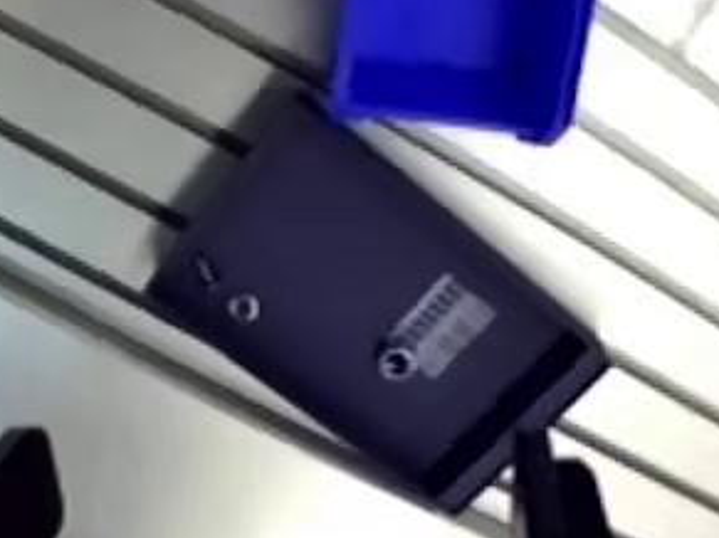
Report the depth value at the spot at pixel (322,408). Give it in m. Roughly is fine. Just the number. 0.51
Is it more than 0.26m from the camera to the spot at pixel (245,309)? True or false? true
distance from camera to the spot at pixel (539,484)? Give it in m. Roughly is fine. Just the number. 0.14
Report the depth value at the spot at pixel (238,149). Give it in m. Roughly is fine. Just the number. 0.48
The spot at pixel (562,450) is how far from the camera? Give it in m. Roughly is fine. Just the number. 0.52
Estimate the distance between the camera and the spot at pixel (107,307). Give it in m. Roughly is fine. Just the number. 0.50
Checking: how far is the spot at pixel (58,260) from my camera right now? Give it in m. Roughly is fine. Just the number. 0.50
